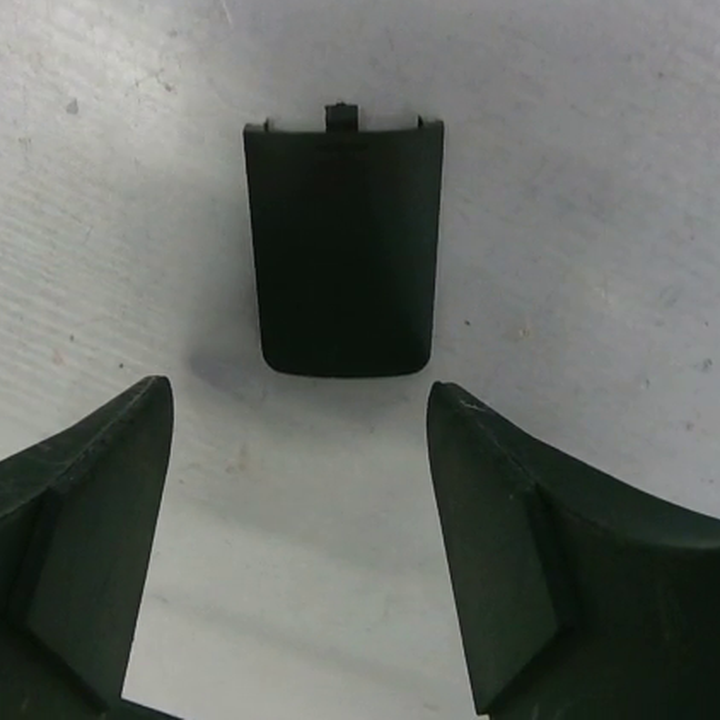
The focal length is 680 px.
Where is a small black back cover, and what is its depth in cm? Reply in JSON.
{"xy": [342, 195], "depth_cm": 13.2}
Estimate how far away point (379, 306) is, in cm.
14.4
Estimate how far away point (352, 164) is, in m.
0.128
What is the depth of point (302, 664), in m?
0.220
